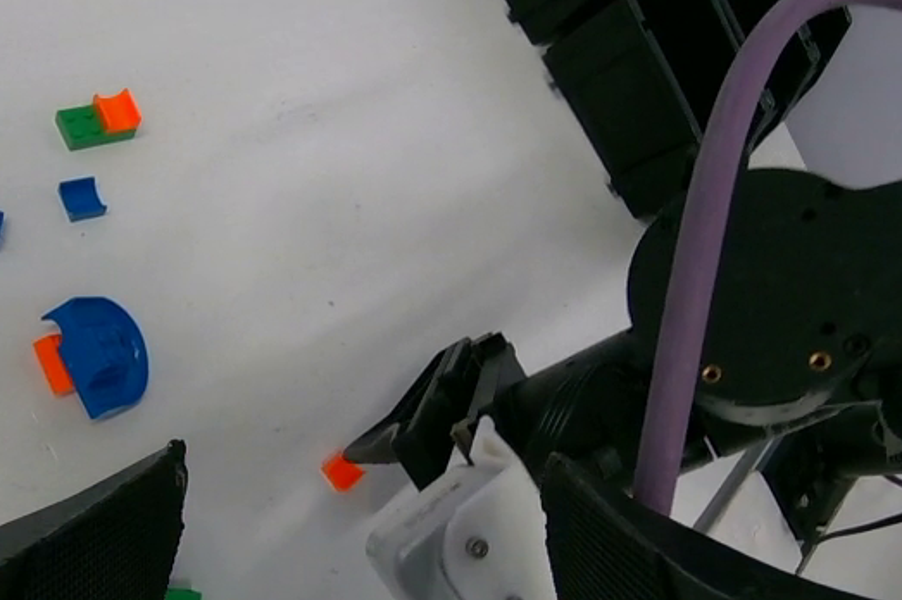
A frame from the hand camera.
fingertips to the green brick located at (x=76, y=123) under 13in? Yes.
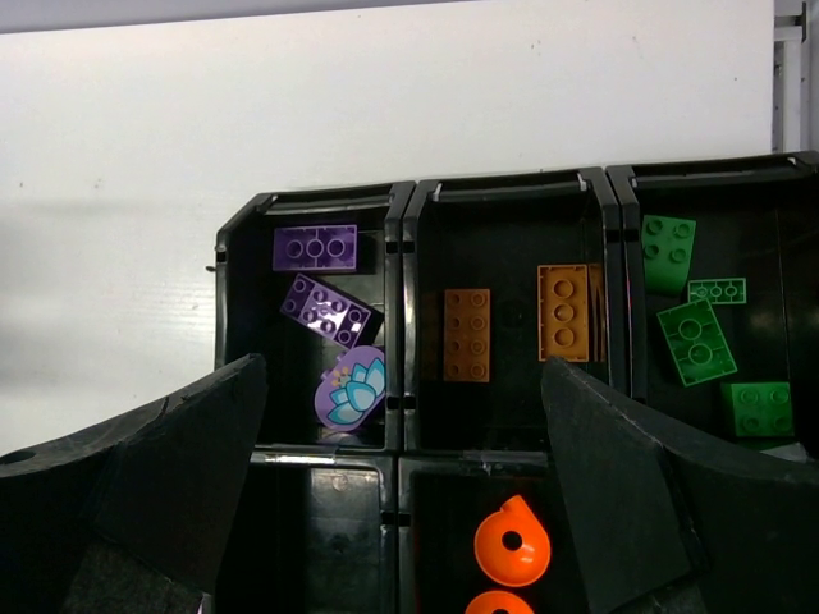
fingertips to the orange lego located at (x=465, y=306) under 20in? Yes.
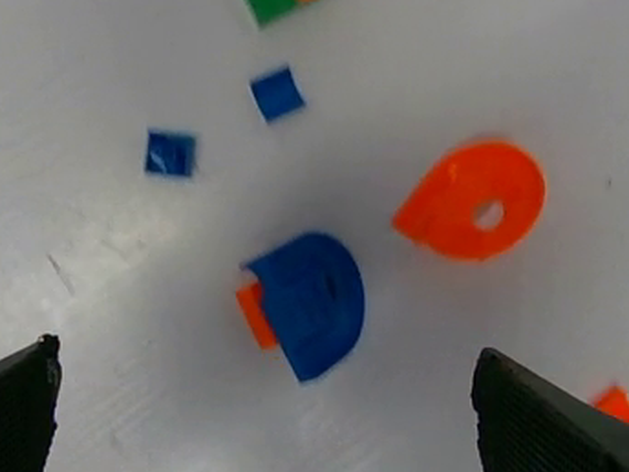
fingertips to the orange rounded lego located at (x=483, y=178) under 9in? Yes.
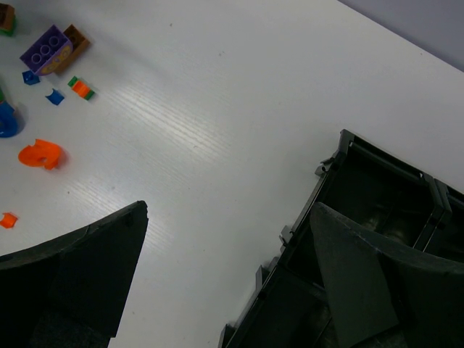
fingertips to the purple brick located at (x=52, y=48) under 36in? Yes.
